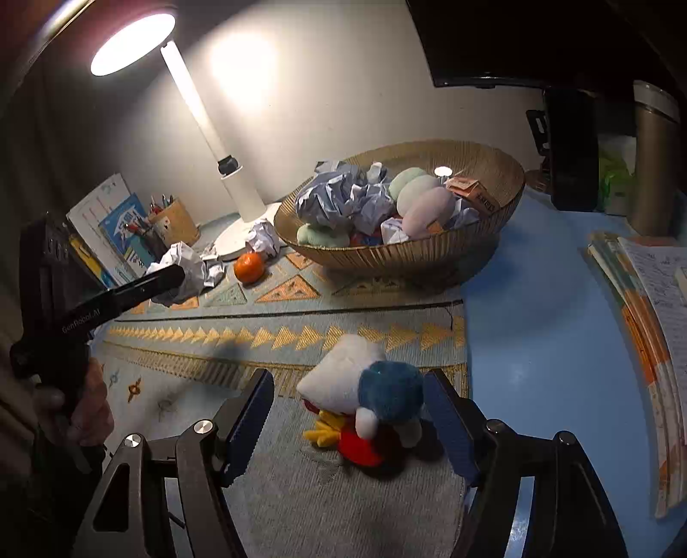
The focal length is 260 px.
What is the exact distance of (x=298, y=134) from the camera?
39.0 centimetres

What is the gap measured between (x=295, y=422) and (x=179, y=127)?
606 mm

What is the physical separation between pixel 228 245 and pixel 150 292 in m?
0.273

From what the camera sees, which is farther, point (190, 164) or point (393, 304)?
point (190, 164)

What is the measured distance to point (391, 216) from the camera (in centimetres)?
25.7

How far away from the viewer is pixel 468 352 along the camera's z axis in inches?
6.81

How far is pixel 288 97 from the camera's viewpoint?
1.104ft

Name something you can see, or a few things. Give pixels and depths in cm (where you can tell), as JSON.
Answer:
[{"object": "ribbed golden bowl", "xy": [494, 172], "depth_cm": 23.8}, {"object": "plush toy", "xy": [365, 399]}, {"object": "blue tabletop", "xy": [537, 344], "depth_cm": 15.5}]

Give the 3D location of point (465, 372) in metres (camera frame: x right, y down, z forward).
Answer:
(0.080, 0.046, 0.162)

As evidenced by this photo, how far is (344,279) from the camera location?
0.897ft

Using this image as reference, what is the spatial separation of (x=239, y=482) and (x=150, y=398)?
18.4cm

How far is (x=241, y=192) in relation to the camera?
41.3 centimetres

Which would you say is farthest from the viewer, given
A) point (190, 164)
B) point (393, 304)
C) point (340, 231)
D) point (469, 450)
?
point (190, 164)

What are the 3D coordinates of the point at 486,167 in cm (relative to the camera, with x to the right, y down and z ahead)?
(16.7, -16.3, 25.3)

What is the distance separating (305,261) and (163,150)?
50.5 cm

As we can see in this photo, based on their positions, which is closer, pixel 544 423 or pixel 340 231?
pixel 544 423

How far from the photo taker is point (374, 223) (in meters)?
0.256

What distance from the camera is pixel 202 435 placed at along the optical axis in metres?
0.066
